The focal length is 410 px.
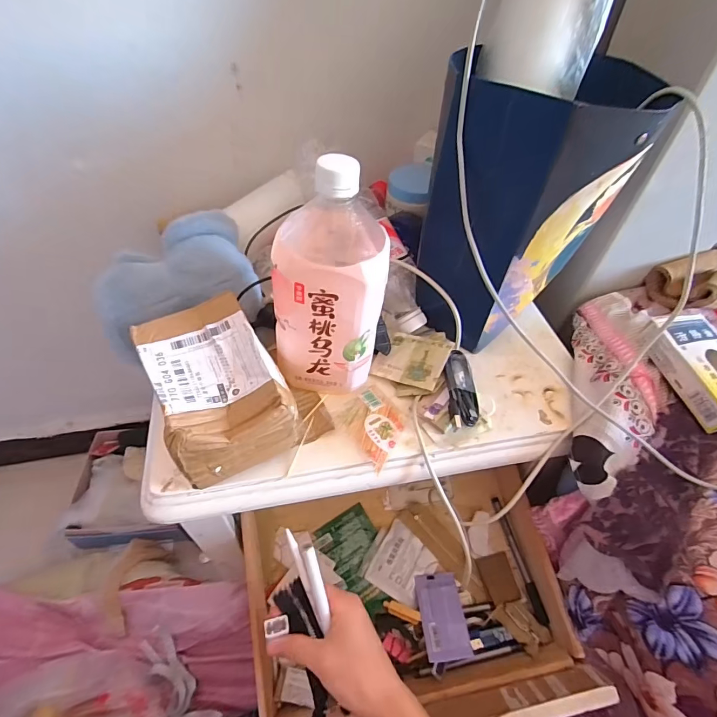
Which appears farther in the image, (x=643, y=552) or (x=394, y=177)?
(x=394, y=177)

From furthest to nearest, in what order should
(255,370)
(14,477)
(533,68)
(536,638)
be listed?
(14,477)
(536,638)
(533,68)
(255,370)

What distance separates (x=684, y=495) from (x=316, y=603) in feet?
1.121

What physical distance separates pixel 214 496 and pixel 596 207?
1.325ft

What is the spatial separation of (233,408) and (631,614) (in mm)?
413

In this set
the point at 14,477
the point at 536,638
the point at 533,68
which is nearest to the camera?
the point at 533,68

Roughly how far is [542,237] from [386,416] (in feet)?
0.693

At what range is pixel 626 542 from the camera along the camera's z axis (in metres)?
0.374

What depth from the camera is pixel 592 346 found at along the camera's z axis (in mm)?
451

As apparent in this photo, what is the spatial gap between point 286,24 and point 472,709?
71.9 cm

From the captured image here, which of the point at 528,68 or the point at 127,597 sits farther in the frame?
the point at 127,597

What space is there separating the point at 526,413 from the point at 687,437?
14.6 cm

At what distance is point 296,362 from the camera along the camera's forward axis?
0.372m

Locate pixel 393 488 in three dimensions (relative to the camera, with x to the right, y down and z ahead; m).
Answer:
(0.047, 0.172, 0.544)

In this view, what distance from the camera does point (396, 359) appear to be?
42.7cm

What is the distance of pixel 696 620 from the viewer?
13.59 inches

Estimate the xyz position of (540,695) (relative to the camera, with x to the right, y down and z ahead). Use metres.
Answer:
(0.172, 0.318, 0.389)

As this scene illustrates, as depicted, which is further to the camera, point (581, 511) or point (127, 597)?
point (127, 597)

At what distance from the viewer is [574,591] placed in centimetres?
42.9

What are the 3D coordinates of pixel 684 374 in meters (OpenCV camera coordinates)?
(0.312, 0.015, 0.394)

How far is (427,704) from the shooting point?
0.404 metres

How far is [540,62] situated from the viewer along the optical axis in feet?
1.215

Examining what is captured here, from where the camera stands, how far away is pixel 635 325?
0.447m
